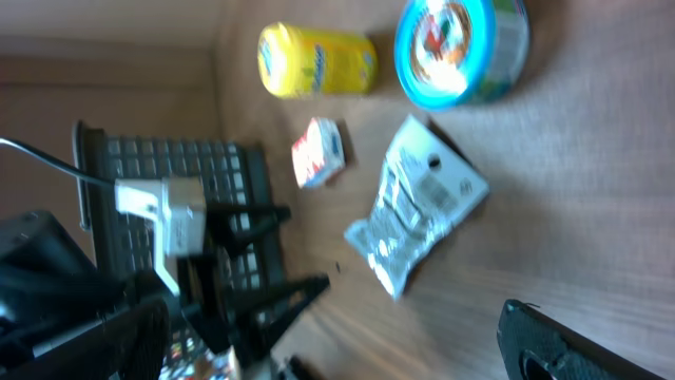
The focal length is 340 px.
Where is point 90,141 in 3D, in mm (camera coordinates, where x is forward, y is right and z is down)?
(490, -353, -68)

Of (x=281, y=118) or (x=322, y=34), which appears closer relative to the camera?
(x=322, y=34)

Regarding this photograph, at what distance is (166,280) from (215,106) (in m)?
0.831

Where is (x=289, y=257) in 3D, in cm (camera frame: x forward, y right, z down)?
(56.5, -7.4, 11.2)

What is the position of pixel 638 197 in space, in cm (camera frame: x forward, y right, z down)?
(15.0, 13.5, 0.4)

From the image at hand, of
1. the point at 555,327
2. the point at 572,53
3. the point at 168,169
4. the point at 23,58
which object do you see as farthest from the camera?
the point at 23,58

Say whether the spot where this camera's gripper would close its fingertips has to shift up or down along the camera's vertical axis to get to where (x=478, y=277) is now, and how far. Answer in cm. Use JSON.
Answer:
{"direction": "down", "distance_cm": 2.5}

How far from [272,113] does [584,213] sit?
47.1 centimetres

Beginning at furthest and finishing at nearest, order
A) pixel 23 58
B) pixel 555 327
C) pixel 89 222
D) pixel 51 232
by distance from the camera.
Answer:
1. pixel 23 58
2. pixel 89 222
3. pixel 51 232
4. pixel 555 327

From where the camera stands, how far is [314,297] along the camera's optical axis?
253mm

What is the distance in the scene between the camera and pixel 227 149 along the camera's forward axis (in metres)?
0.610

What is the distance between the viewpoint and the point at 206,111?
0.964 m

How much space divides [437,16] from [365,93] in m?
0.124

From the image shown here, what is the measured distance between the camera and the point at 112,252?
18.74 inches

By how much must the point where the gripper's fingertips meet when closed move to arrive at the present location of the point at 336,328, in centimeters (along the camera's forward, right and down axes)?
(34.2, 0.4, 14.4)

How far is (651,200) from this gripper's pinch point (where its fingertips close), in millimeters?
149

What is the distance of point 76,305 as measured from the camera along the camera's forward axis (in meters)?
0.225

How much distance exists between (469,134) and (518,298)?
0.349 feet

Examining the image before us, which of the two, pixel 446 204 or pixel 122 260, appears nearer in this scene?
pixel 446 204

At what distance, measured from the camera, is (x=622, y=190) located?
154 mm

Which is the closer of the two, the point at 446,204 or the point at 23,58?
the point at 446,204

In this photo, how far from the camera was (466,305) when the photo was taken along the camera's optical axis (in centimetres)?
24.4

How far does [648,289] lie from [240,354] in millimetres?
226

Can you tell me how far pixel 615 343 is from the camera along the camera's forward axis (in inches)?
6.45

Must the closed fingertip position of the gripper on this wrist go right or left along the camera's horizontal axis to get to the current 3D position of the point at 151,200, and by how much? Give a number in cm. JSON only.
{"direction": "left", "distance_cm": 11.8}

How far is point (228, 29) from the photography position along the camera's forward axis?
74.7 cm

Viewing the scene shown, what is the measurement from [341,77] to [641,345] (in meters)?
0.248
